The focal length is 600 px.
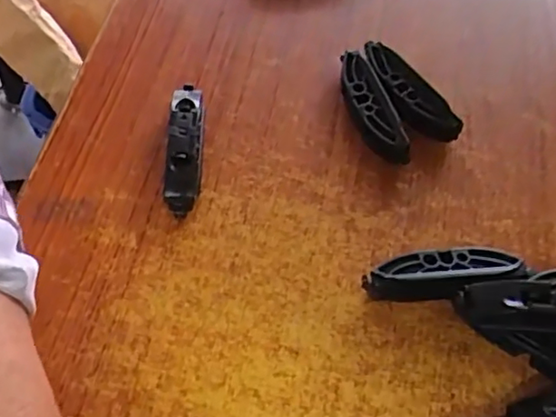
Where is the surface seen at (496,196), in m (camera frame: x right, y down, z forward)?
(0.118, -0.006, 0.327)

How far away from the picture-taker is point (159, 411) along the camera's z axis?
10.30 inches

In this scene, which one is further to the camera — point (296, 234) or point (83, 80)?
point (83, 80)

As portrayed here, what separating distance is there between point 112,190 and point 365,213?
0.14m

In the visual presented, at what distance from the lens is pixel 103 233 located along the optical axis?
0.31 meters

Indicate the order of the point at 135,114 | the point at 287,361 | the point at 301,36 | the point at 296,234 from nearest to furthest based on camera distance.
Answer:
1. the point at 287,361
2. the point at 296,234
3. the point at 135,114
4. the point at 301,36

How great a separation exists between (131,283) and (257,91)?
0.14 meters

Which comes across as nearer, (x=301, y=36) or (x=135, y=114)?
(x=135, y=114)

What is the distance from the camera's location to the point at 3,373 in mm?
191

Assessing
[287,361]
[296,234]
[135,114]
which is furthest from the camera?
[135,114]

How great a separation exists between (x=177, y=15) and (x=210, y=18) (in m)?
0.02

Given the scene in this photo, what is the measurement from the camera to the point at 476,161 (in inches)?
13.36

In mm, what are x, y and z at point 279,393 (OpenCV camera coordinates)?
(1, 83, 269)

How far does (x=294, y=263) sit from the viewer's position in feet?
1.00

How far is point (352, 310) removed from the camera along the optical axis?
0.959 ft

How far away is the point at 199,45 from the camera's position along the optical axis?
0.37 metres

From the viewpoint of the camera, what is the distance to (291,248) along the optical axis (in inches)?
12.16

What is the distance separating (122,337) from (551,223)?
0.23 meters

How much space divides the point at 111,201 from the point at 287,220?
0.308 feet

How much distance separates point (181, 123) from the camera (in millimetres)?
323

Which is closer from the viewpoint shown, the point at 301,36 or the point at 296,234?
the point at 296,234

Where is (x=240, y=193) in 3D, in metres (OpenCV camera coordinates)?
(-0.020, -0.008, 0.324)

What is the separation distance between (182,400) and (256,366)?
0.04 m
